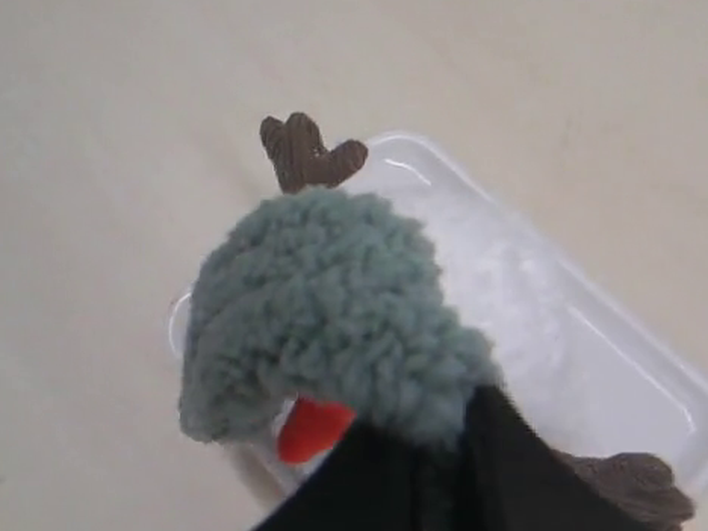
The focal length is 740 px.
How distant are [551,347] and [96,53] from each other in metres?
0.370

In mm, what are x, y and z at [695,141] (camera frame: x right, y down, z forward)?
(205, -75, 438)

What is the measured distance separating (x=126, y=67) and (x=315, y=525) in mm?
455

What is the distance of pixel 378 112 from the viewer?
45.8cm

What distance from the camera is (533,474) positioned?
0.269ft

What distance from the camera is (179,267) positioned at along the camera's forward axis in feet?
1.409

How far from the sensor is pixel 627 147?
439 millimetres

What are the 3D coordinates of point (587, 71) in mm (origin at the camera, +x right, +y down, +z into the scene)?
(146, -121, 459)

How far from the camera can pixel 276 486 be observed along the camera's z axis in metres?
0.382

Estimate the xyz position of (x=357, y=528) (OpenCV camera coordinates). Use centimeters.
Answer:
(0.0, 2.5, 7.2)

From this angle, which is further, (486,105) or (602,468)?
(486,105)

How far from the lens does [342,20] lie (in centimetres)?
48.4

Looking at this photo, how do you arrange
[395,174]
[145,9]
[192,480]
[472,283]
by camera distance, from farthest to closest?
[145,9], [395,174], [192,480], [472,283]

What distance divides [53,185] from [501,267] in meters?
0.312

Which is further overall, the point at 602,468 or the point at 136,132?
the point at 136,132

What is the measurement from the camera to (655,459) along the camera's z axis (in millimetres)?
253

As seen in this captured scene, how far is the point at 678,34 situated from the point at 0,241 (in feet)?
1.407

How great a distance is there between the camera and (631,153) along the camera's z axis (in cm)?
43.8

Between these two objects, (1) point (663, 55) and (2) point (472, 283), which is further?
(1) point (663, 55)

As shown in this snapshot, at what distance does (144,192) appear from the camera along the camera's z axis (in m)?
0.448

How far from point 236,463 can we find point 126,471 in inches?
2.20

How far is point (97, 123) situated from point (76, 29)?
7.3 centimetres

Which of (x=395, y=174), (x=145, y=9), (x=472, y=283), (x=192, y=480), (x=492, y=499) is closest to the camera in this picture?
(x=492, y=499)
